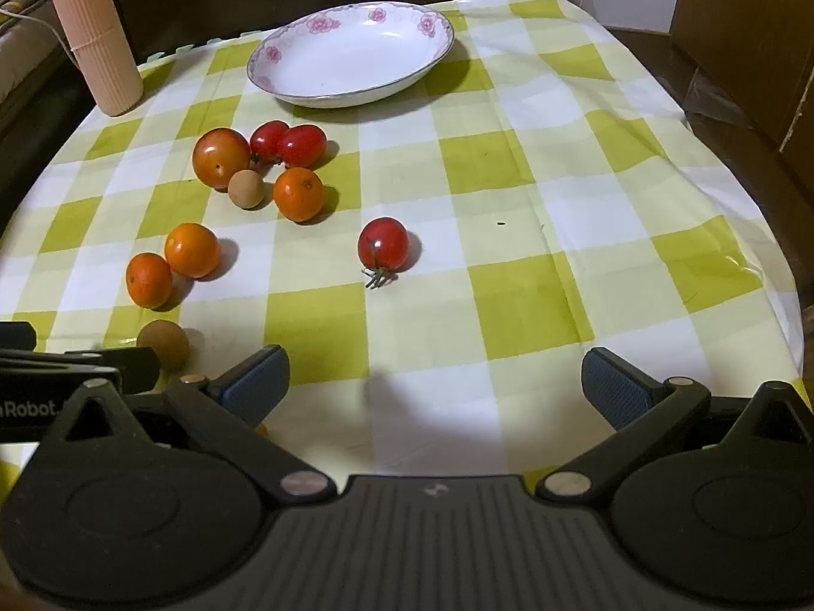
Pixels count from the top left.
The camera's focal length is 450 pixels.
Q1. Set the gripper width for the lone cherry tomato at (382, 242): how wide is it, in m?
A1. 0.027

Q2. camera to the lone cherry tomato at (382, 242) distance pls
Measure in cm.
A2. 23.3

